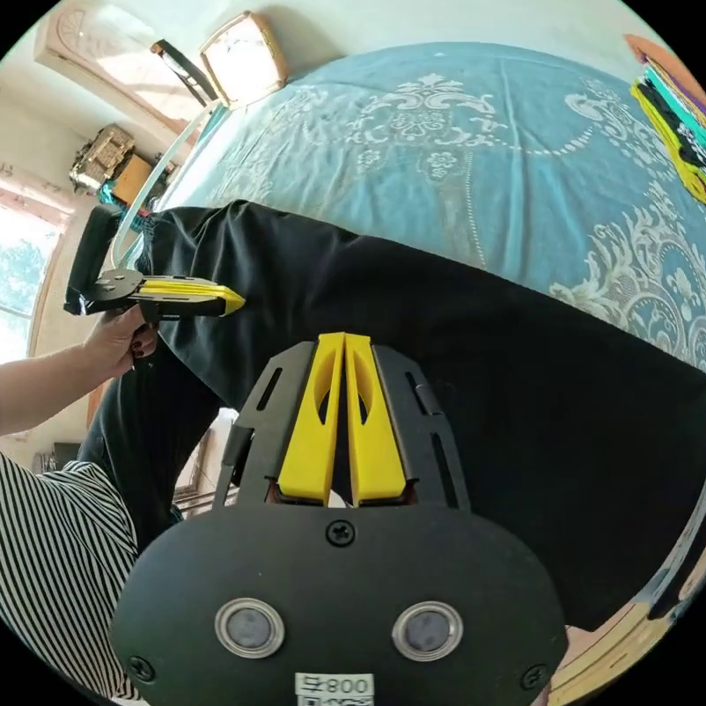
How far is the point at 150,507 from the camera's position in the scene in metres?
0.327

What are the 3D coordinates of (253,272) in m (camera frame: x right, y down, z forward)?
(-0.147, -0.119, 0.335)

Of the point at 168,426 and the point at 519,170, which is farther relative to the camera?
the point at 168,426

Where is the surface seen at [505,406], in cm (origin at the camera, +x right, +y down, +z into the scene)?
(13.3, 4.6, 19.1)

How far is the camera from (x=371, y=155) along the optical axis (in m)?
0.325

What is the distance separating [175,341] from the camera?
15.14 inches

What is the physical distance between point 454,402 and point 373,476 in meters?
0.168

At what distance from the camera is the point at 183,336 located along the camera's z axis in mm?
380

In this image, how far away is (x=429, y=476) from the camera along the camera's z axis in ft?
0.209

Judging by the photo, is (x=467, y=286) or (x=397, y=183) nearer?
(x=467, y=286)

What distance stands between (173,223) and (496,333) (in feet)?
2.253

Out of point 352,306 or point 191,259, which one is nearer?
point 352,306

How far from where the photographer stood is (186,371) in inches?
19.45

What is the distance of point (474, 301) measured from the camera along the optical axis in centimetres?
21.3

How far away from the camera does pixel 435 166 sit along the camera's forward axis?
277mm

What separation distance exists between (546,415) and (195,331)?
487 millimetres

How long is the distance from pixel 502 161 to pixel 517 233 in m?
0.128

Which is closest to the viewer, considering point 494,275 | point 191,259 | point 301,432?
point 301,432

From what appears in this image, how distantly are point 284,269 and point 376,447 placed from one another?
29.6 centimetres

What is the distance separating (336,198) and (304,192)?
3.16 inches

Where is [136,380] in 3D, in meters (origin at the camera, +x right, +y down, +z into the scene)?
(-0.461, 0.064, 0.402)

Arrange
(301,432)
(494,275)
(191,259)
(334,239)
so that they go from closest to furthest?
(301,432)
(494,275)
(334,239)
(191,259)

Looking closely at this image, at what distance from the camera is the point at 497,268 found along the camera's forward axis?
0.226 metres
